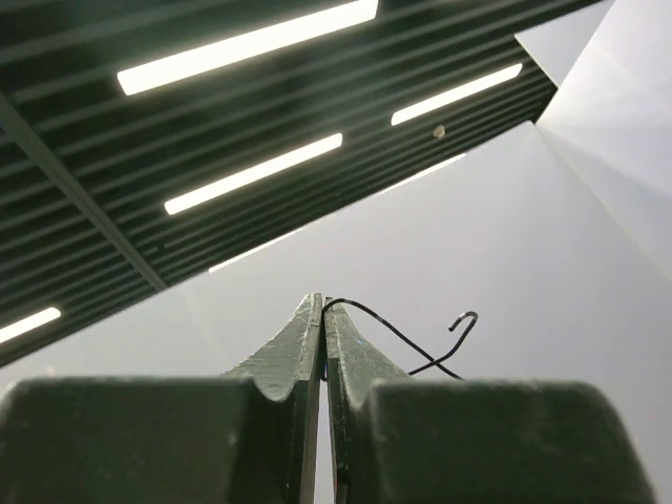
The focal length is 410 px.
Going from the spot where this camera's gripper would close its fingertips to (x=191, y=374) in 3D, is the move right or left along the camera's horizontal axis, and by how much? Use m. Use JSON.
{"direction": "left", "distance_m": 0.217}

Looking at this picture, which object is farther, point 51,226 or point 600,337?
point 51,226

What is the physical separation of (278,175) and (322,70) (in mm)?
804

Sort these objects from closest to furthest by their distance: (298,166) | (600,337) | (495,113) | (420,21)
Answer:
1. (600,337)
2. (420,21)
3. (298,166)
4. (495,113)

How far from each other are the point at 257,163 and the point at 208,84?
27.16 inches

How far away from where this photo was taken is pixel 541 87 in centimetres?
360.1

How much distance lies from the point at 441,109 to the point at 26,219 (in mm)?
2711

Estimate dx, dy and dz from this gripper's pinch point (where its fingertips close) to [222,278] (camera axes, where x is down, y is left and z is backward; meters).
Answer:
(0.023, 0.185, -0.578)

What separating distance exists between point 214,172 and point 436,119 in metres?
1.75

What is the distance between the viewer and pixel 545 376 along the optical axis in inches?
27.54

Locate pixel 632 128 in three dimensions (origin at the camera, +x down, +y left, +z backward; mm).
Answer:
(-218, -523, -697)

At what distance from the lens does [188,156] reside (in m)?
2.12

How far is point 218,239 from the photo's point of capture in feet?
10.01

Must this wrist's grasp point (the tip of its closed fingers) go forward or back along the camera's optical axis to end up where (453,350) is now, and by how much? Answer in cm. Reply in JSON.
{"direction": "forward", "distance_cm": 54.2}

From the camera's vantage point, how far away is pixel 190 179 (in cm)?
233.2

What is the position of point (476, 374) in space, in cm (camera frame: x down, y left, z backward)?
(20.0, -25.0, -69.2)

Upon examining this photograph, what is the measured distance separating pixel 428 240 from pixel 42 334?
3.09 meters

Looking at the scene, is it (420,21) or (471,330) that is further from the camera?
(420,21)

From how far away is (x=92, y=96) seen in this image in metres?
1.64

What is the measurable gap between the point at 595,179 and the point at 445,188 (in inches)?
11.97

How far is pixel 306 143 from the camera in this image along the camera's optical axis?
257.7 centimetres

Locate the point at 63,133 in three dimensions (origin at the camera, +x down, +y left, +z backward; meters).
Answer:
(-0.508, 1.102, -1.697)

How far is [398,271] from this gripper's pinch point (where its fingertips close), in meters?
0.62

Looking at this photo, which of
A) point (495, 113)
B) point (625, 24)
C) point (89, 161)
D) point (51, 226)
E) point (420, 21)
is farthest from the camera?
point (495, 113)

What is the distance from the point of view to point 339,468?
63 mm

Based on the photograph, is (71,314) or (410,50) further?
(71,314)

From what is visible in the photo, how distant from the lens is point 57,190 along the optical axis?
6.320 feet
